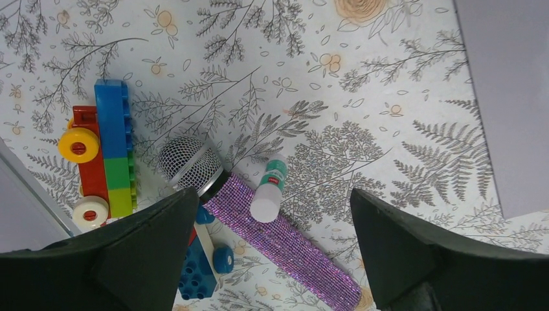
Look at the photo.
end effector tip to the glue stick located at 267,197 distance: 0.041 metres.
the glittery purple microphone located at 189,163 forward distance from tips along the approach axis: 0.059 metres.
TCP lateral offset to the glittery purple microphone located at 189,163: Left 0.068 metres.
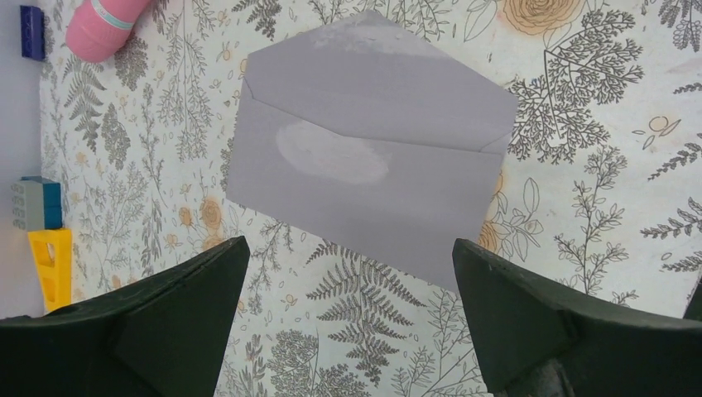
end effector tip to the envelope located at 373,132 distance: 0.124 metres.
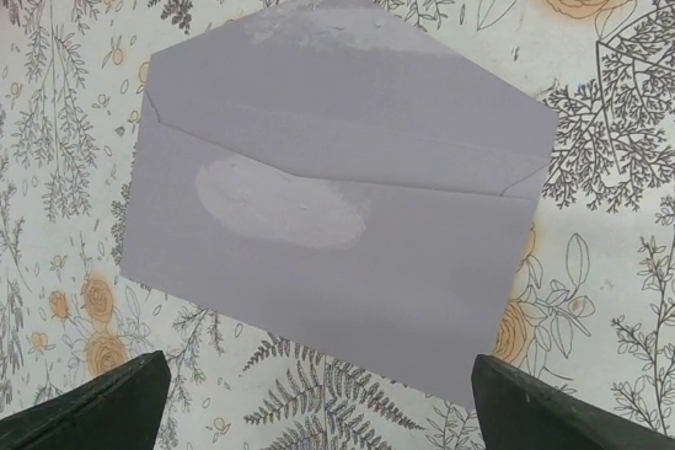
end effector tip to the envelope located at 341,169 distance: 0.129 metres.
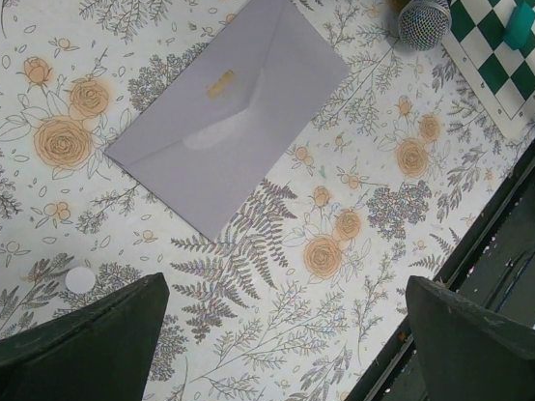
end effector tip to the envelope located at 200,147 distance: 0.232 metres.
